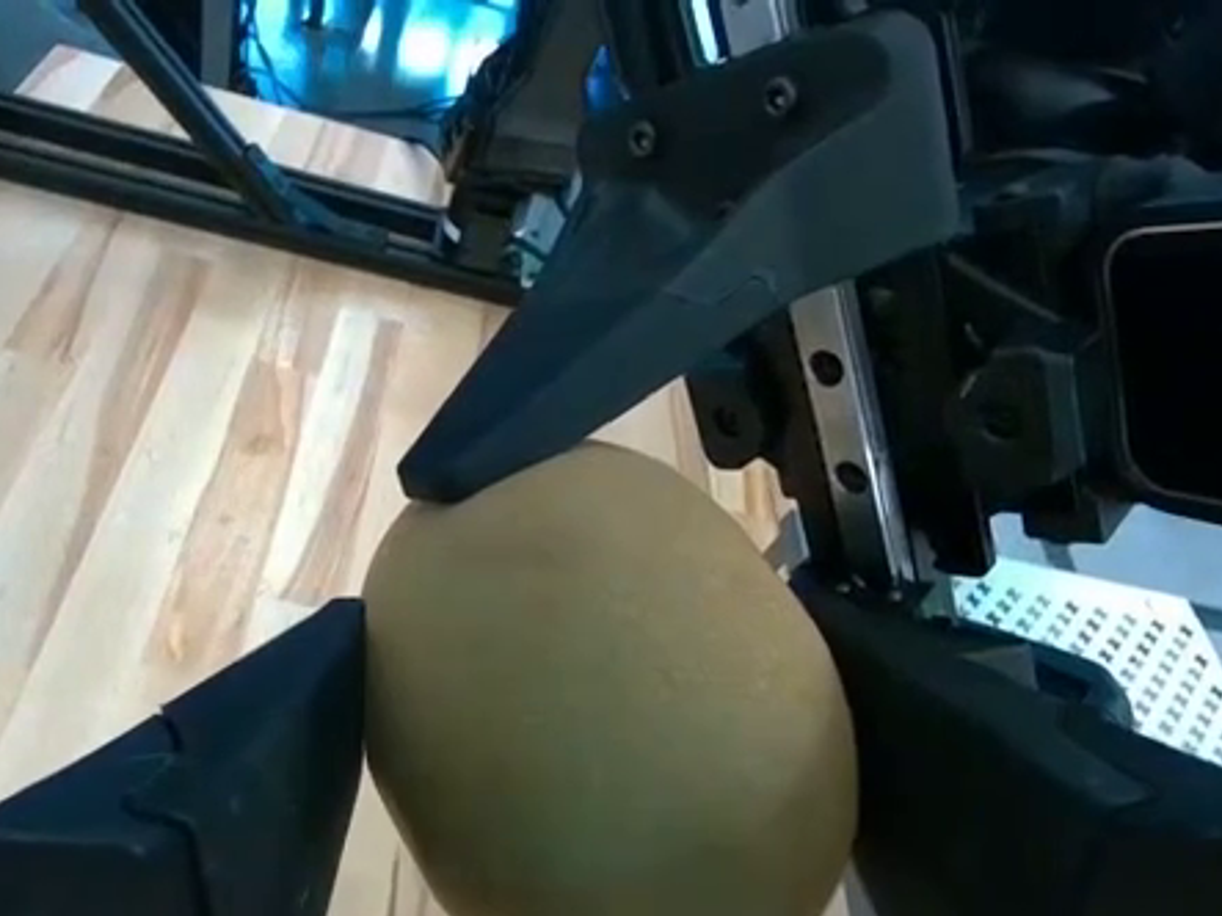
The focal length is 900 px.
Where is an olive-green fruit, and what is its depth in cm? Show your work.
Location: (611, 727)
Edges: (392, 811), (829, 656)
Size in the image = sqrt((829 - 392)^2 + (811 - 656)^2) = 464 px
Real size: about 4.6 cm
Depth = focal length * real size / size in the image = 900 * 4.6 / 464 = 8.9 cm
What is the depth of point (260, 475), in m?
0.505
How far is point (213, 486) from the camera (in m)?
0.492
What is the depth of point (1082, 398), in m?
0.133
